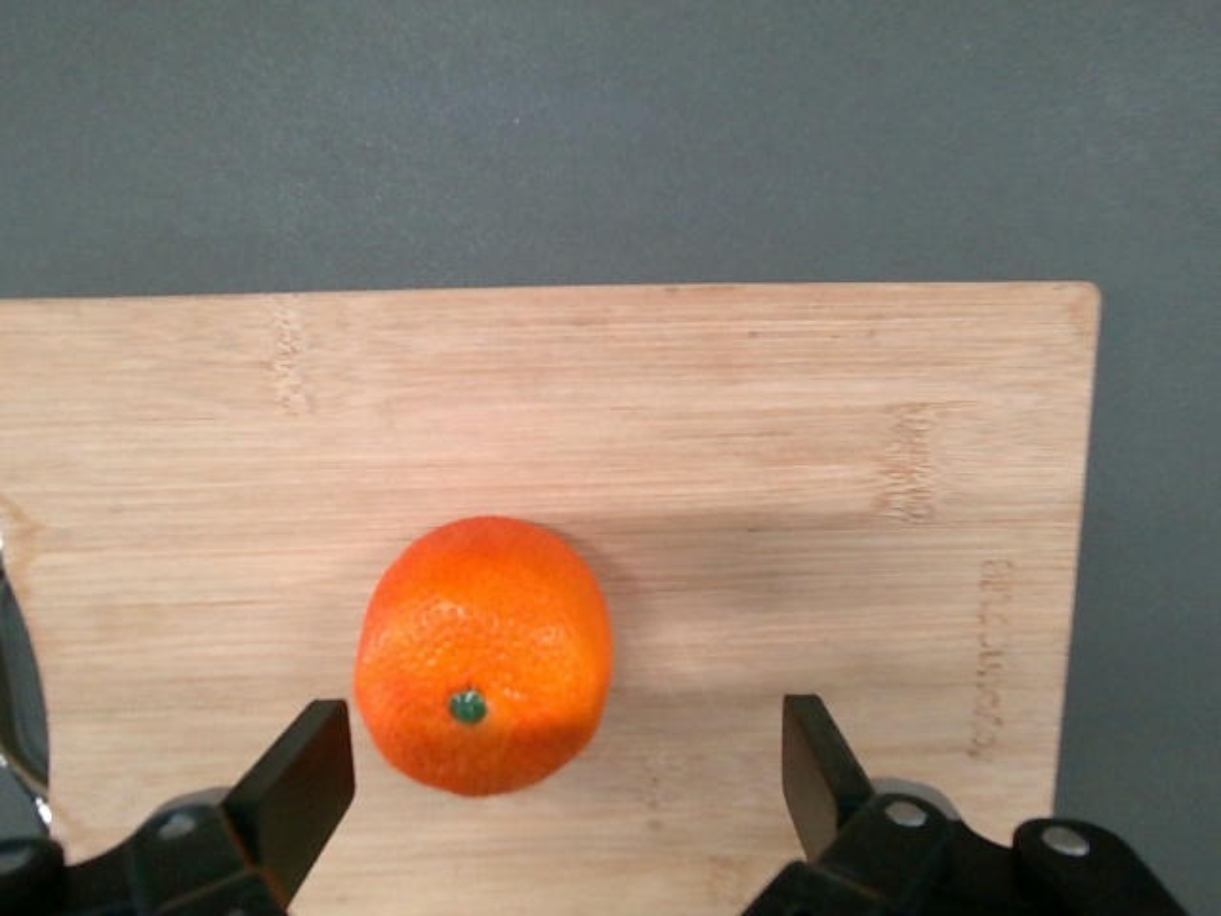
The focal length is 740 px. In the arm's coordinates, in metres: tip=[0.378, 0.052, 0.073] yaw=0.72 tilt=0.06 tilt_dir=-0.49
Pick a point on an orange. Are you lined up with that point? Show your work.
Orange: pixel (485, 653)
Spot straight below the gripper: (572, 713)
Error right in the picture: about -0.020 m
Error up in the picture: about 0.017 m
Picture right, in the arm's axes = (cos(yaw), sin(yaw)) = (cos(0.72), sin(0.72)) = (0.752, 0.659)
Picture up, in the arm's axes = (-sin(yaw), cos(yaw)) = (-0.659, 0.752)
Move = error right * picture right + error up * picture up = -0.020 * (0.752, 0.659) + 0.017 * (-0.659, 0.752) = (-0.026, 0.000) m
Goal = tip + move = (0.378, 0.052) + (-0.026, 0.000) = (0.352, 0.052) m
Length of the move = sqrt((-0.026)^2 + 0.000^2) = 0.026 m
Lined up (within 0.02 m)? 0.026 >= 0.02, so no
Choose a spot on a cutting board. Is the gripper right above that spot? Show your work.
Cutting board: pixel (815, 485)
Spot straight below the gripper: (572, 713)
Error right in the picture: about 0.074 m
Error up in the picture: about 0.046 m
Picture right, in the arm's axes = (cos(yaw), sin(yaw)) = (cos(0.72), sin(0.72)) = (0.752, 0.659)
Picture up, in the arm's axes = (-sin(yaw), cos(yaw)) = (-0.659, 0.752)
Move = error right * picture right + error up * picture up = 0.074 * (0.752, 0.659) + 0.046 * (-0.659, 0.752) = (0.025, 0.083) m
Goal = tip + move = (0.378, 0.052) + (0.025, 0.083) = (0.403, 0.135) m
Length of the move = sqrt(0.025^2 + 0.083^2) = 0.087 m
Lined up (within 0.02 m)? 0.087 >= 0.02, so no
